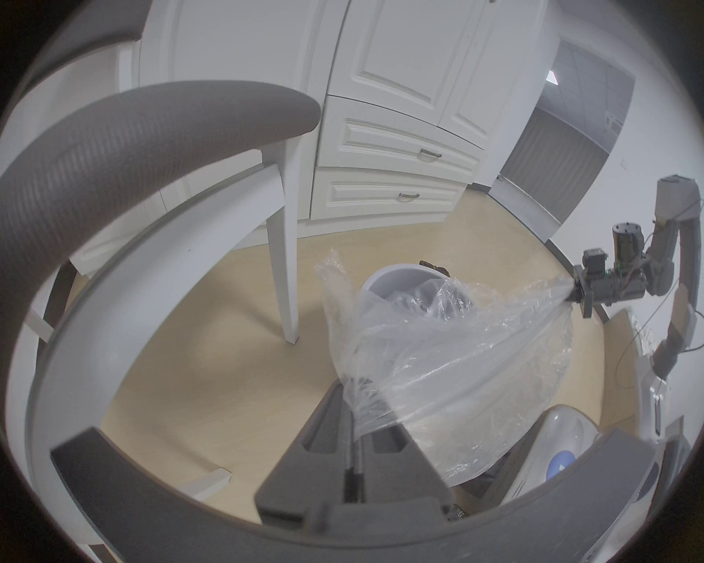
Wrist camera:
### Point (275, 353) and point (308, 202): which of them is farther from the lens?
point (308, 202)

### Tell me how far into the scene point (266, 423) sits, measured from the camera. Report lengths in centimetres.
30.2

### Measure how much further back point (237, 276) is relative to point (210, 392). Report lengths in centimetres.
19.3

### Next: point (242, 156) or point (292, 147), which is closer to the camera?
point (292, 147)

